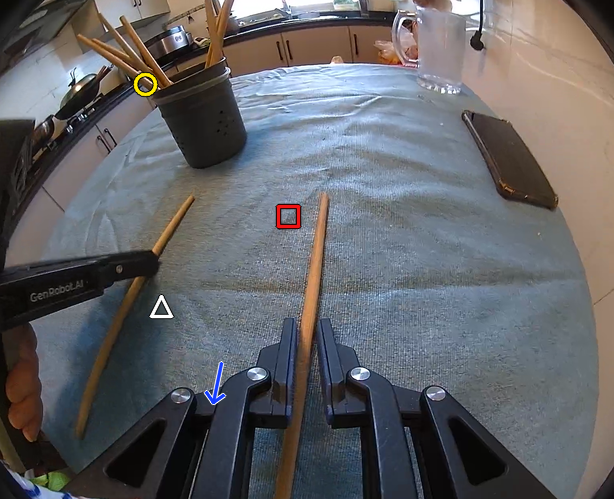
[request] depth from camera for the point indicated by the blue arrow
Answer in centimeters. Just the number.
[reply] 6
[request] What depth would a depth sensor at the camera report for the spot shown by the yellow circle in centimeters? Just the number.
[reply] 16
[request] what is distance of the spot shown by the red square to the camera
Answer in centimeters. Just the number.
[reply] 17
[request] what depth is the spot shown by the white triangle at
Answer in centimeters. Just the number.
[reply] 15
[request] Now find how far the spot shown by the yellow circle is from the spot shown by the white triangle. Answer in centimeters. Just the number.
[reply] 20
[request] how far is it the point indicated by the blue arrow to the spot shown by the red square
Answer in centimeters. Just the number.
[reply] 13
